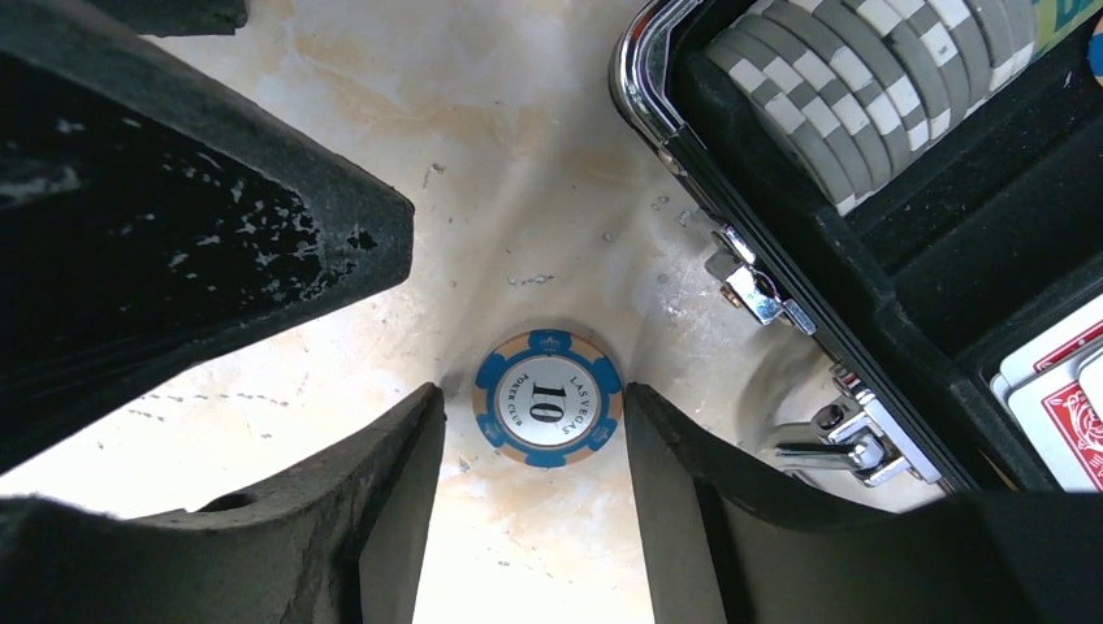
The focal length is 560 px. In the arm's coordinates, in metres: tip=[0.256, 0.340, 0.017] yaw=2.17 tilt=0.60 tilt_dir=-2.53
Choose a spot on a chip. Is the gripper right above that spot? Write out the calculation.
Chip: pixel (549, 393)
Going straight down, the gripper lands at: (537, 392)
Offset right in the picture ≈ 0.004 m
Offset up in the picture ≈ 0.000 m
Picture right, in the arm's axes = (cos(yaw), sin(yaw)) = (cos(2.17), sin(2.17)) = (-0.564, 0.826)
Picture up, in the arm's axes = (-sin(yaw), cos(yaw)) = (-0.826, -0.564)
Move = offset right × picture right + offset up × picture up = 0.004 × (-0.564, 0.826) + 0.000 × (-0.826, -0.564) = (-0.002, 0.003) m
New position = tip + move = (0.256, 0.340) + (-0.002, 0.003) = (0.254, 0.343) m
Distance to move = √((-0.002)² + 0.003²) = 0.004 m
Lined up (within 0.02 m)? 0.004 < 0.02, so yes
